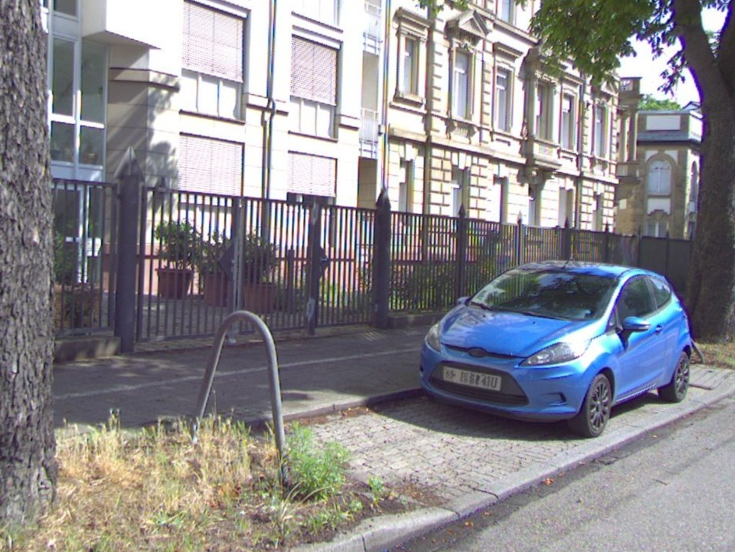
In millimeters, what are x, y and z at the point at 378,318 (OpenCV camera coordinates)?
(147, 677, 13304)

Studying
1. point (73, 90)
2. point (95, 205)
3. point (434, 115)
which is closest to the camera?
point (95, 205)

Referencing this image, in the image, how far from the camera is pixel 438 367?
7513 millimetres

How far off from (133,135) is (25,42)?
1338cm

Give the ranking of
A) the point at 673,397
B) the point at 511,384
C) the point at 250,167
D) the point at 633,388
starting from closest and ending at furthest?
1. the point at 511,384
2. the point at 633,388
3. the point at 673,397
4. the point at 250,167

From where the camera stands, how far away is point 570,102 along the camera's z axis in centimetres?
3497

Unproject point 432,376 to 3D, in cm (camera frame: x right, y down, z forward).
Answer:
(59, 92, 763)

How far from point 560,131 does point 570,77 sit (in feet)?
7.64

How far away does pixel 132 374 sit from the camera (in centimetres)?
748

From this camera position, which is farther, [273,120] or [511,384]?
[273,120]

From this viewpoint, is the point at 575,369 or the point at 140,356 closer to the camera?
the point at 575,369

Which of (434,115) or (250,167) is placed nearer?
(250,167)

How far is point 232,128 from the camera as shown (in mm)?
18313

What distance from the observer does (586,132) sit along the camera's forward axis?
117 feet

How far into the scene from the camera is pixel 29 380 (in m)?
6.92

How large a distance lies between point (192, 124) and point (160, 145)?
3.43ft

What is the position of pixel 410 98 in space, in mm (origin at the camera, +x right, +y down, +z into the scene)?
(1255, -5305, 24631)

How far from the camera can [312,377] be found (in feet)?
26.6

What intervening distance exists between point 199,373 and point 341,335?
4156mm

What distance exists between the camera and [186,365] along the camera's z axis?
832 cm

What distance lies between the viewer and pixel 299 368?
28.3ft

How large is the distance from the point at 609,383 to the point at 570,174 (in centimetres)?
2841

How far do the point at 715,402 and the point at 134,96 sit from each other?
12.0 metres
